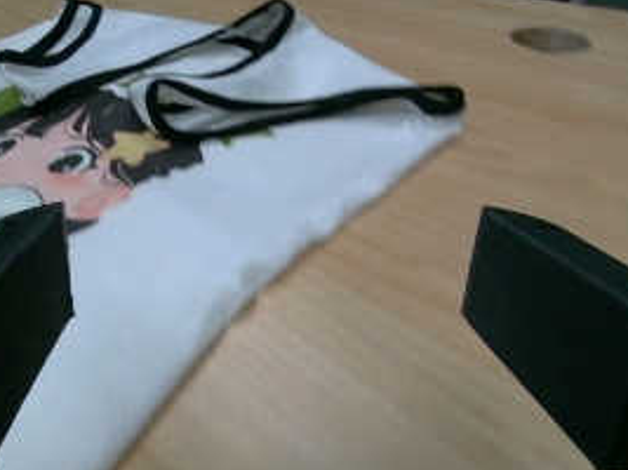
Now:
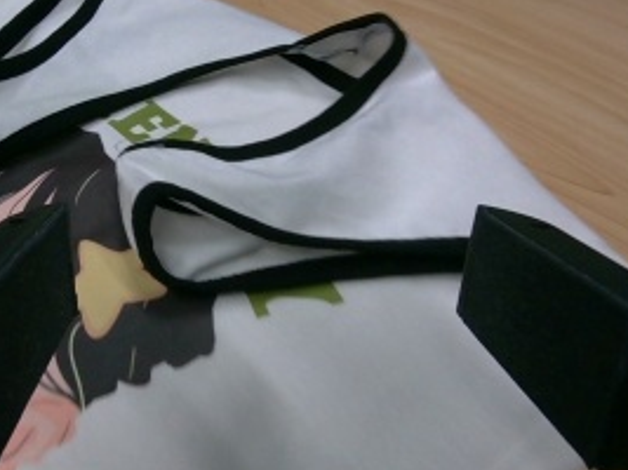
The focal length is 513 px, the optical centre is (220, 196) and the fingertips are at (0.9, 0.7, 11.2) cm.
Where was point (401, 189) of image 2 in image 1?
[303, 81]
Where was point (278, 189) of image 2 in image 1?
[228, 85]
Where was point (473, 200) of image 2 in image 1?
[346, 80]
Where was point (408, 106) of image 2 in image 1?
[300, 45]
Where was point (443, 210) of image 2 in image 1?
[329, 86]
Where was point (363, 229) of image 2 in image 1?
[283, 99]
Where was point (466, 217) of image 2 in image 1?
[342, 87]
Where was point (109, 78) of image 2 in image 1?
[110, 64]
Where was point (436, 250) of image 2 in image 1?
[326, 106]
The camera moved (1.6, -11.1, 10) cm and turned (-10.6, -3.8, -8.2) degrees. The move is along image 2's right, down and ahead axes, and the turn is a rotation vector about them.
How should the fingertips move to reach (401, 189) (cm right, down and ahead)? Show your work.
Same point in image 1: (303, 81)
Lens distortion: small
With the camera's turn undone = (303, 81) rotated by (10.6, 3.8, 8.2) degrees = (368, -10)
Shift in y = -10 − 189 = -199 px
Pixels from centre = -10 − 196 = -206 px
Depth = (focal length × move down − pixels from centre × move ahead) ÷ shift = (513 × (-11.1) − (-206) × 10) ÷ (-199) = (-5694.3 − (-2060)) ÷ (-199) = -3634.3 ÷ (-199) = 18.3 cm
Right of the camera = (x − centre x) × depth ÷ focal length = (401 − 220) × 18.3 ÷ 513 = 6.5 cm
Down from the camera = (y − centre y) × depth ÷ focal length = (189 − 196) × 18.3 ÷ 513 = -0.2 cm
Offset = (right, down, depth) − fingertips = (6.5, -0.2, 18.3) − (0.9, 0.7, 11.2) = (5.6, -0.9, 7.1) cm
If I closed now, would that point be between the fingertips? no
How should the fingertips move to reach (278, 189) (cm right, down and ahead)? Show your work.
Same point in image 1: (228, 85)
Lens distortion: small
With the camera's turn undone = (228, 85) rotated by (10.6, 3.8, 8.2) degrees = (287, -15)
Shift in y = -15 − 189 = -204 px
Pixels from centre = -15 − 196 = -211 px
Depth = (focal length × move down − pixels from centre × move ahead) ÷ shift = (513 × (-11.1) − (-211) × 10) ÷ (-204) = (-5694.3 − (-2110)) ÷ (-204) = -3584.3 ÷ (-204) = 17.6 cm
Right of the camera = (x − centre x) × depth ÷ focal length = (278 − 220) × 17.6 ÷ 513 = 2.0 cm
Down from the camera = (y − centre y) × depth ÷ focal length = (189 − 196) × 17.6 ÷ 513 = -0.2 cm
Offset = (right, down, depth) − fingertips = (2.0, -0.2, 17.6) − (0.9, 0.7, 11.2) = (1.1, -0.9, 6.4) cm
If I closed now, would that point be between the fingertips? no
